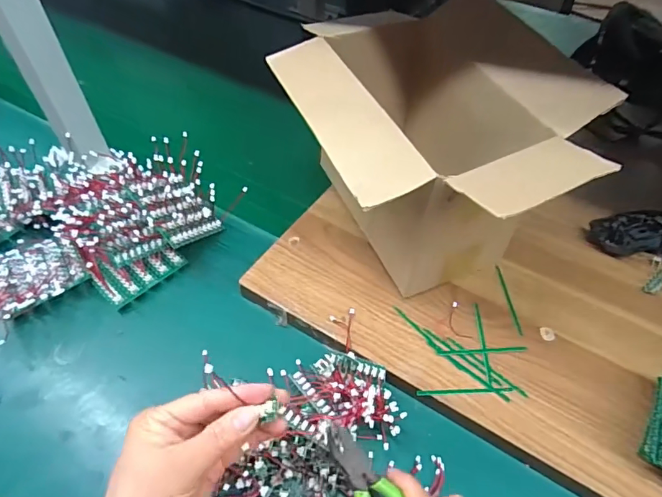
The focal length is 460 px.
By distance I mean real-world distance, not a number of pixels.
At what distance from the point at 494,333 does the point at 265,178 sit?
218.5cm

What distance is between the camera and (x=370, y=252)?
0.507 meters

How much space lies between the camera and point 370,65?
0.525 meters

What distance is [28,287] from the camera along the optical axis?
0.482 meters

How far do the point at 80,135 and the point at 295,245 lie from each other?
12.16 inches

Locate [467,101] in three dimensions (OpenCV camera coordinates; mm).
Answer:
(138, -148, 456)

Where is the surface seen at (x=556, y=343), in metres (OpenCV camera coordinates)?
(0.221, 0.094, 0.435)

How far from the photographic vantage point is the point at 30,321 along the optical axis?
491mm

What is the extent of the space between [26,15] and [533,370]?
62.0 cm

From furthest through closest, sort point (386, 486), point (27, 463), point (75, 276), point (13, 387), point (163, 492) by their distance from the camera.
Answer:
point (75, 276) > point (13, 387) > point (27, 463) > point (386, 486) > point (163, 492)

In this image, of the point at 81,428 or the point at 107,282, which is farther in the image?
the point at 107,282

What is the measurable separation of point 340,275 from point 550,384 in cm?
23.1

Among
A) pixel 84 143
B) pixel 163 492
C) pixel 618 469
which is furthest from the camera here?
pixel 84 143

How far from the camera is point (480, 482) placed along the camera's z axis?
15.24 inches

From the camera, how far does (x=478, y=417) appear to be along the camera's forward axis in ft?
1.282

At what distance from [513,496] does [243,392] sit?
25.4cm

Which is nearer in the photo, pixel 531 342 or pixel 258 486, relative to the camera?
pixel 258 486

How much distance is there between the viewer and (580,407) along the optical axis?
396 mm

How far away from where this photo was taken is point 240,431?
29.3cm

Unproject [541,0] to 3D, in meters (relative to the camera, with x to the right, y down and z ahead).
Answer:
(0.966, -1.133, 2.065)

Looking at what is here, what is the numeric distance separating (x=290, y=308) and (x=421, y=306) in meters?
0.134

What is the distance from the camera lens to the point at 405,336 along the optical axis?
0.442 metres

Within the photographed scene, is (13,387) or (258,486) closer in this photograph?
(258,486)
